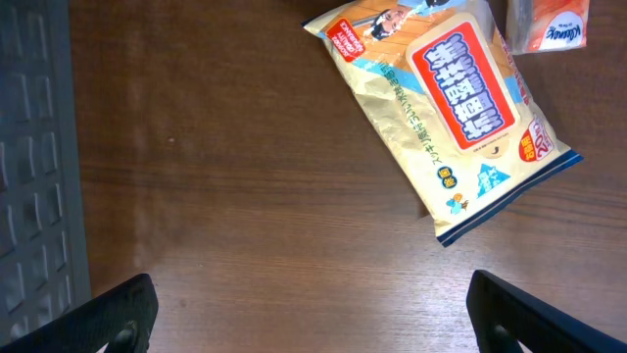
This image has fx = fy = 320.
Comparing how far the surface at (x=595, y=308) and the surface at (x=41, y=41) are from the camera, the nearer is the surface at (x=41, y=41).
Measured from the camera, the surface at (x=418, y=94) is 24.5 centimetres away.
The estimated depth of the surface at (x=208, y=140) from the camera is 27.0 centimetres.
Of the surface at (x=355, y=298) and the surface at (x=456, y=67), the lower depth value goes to the surface at (x=456, y=67).
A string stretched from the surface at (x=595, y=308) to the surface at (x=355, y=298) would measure 25.8 centimetres.
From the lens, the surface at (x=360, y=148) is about 27.9 centimetres away.
